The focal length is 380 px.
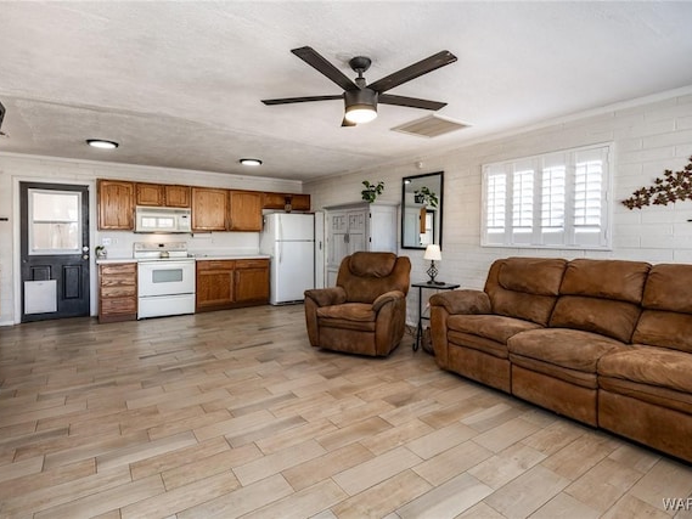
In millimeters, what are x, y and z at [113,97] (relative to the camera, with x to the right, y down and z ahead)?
(-1907, -1327, 3124)

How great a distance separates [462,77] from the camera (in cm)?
278

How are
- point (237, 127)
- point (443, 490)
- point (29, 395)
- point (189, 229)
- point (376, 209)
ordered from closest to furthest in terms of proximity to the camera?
point (443, 490)
point (29, 395)
point (237, 127)
point (376, 209)
point (189, 229)

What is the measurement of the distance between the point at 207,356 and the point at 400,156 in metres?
3.56

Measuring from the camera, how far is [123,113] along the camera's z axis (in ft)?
11.5

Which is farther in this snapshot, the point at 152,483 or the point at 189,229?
the point at 189,229

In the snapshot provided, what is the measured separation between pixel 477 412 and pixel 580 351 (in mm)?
808

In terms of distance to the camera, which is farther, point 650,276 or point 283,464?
point 650,276

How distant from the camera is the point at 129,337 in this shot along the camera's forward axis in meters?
4.72

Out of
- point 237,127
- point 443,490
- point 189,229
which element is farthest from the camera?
point 189,229

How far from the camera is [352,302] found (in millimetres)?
4642

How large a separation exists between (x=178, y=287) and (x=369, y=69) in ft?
15.6

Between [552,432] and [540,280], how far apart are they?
1375 mm

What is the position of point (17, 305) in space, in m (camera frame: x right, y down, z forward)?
(-4.63, 0.65, 5.35)

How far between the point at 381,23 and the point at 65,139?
13.7ft

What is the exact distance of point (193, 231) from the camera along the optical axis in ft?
21.8

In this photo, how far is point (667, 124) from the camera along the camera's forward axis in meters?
3.07

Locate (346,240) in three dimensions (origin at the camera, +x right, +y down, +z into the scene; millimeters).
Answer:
(-4, -296, 5832)

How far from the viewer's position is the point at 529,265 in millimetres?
3587

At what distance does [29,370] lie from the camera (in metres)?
3.53

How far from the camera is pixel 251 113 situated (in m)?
3.56

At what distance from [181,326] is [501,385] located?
13.8 feet

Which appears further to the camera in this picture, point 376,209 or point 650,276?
point 376,209
